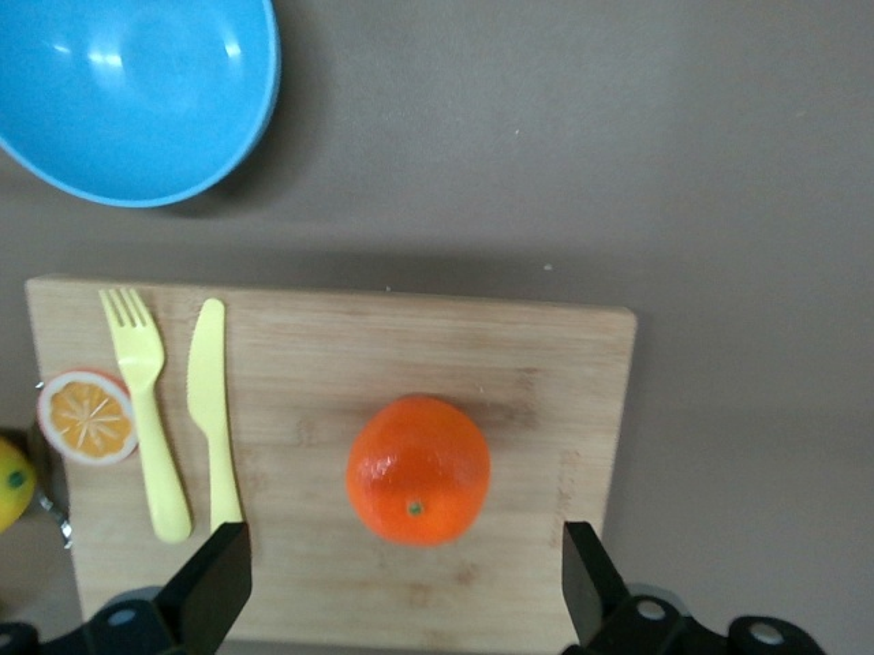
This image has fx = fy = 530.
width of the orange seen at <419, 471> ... 7.2cm
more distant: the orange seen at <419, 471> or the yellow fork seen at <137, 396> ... the yellow fork
